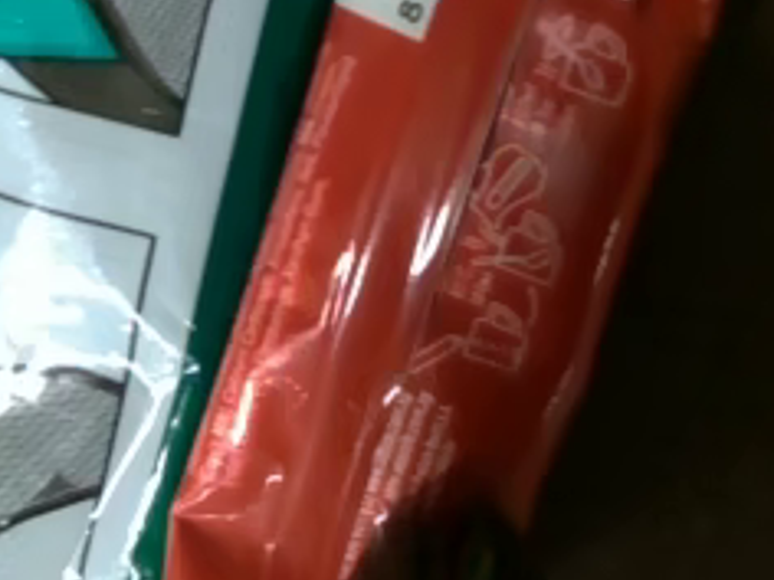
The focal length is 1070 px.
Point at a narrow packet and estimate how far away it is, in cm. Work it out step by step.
Pixel: (519, 34)
Opposite edges: (297, 146), (618, 271)
Span in pixels = sqrt((618 - 297)**2 + (271 - 146)**2) = 344 px
True span ~ 2.8 cm
Distance from the camera = focal length * true span / span in pixels = 1070 * 2.8 / 344 = 8.7 cm
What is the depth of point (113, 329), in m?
0.093
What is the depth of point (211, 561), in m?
0.095
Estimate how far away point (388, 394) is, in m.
0.087
